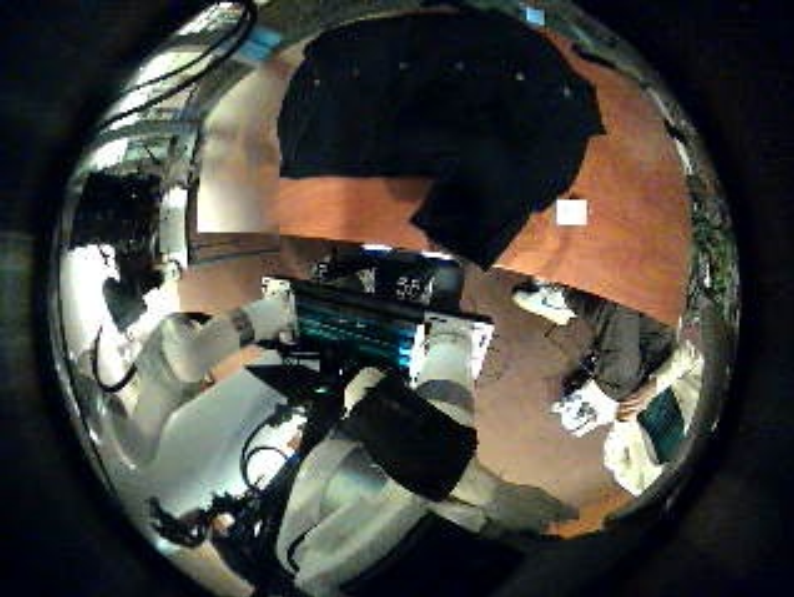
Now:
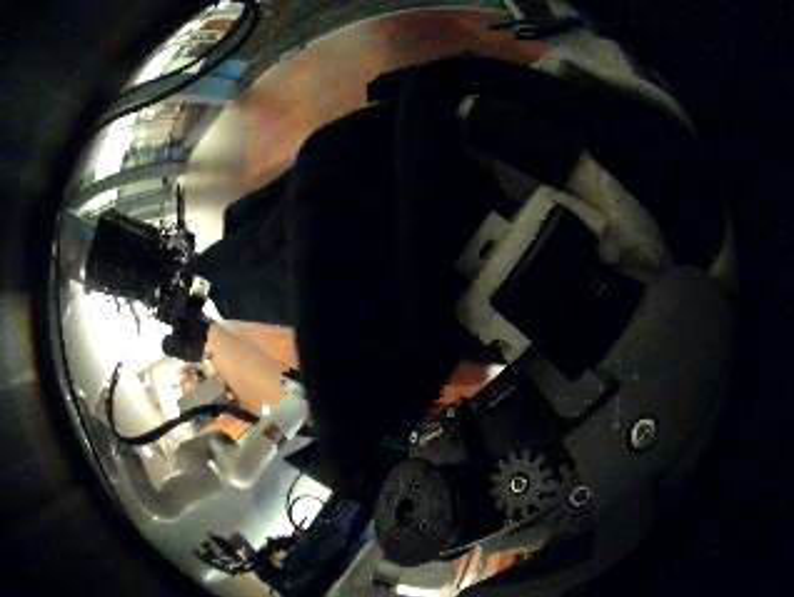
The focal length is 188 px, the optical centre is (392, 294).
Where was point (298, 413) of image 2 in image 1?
[276, 310]
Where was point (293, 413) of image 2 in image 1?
[270, 309]
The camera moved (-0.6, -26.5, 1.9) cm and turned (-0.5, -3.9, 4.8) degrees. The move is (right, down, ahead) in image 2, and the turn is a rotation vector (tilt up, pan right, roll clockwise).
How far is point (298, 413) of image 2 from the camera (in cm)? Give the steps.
In image 1: (276, 310)
Lens distortion: too large to triangulate
Depth ~ 43.4 cm
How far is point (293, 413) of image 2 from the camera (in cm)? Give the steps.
In image 1: (270, 309)
Lens distortion: too large to triangulate
Depth ~ 42.3 cm
